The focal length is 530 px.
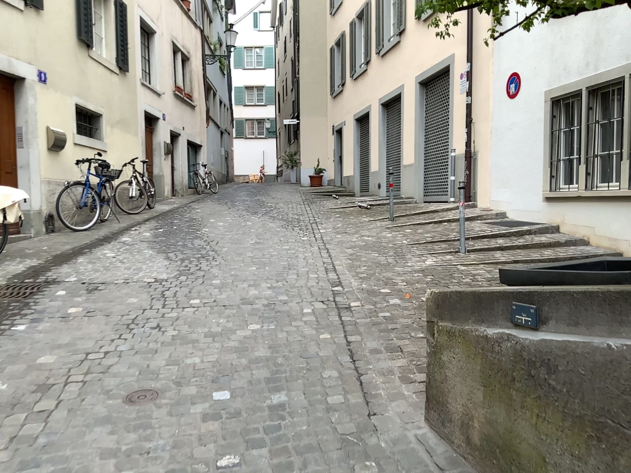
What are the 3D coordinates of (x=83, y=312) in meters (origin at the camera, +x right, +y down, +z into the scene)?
(-1.75, 0.59, 4.05)

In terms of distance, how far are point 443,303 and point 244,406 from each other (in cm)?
111

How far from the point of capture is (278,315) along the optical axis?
395cm

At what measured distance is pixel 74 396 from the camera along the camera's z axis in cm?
274

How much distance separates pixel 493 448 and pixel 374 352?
4.21 ft

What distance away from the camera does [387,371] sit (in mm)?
2943

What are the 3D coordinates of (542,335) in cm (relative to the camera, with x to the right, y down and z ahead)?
(74, 31, 167)

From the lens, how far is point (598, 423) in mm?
1559

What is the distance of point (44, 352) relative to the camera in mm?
3312

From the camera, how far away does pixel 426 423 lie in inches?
93.7

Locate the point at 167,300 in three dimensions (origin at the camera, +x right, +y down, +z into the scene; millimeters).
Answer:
(-1185, 531, 4363)

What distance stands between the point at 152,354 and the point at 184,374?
1.27 ft

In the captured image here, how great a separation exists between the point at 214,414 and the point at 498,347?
1.37 m

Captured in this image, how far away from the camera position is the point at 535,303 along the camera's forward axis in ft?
5.99

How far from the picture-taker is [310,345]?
3.36 meters

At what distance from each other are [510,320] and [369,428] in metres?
0.89

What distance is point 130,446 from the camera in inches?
90.0
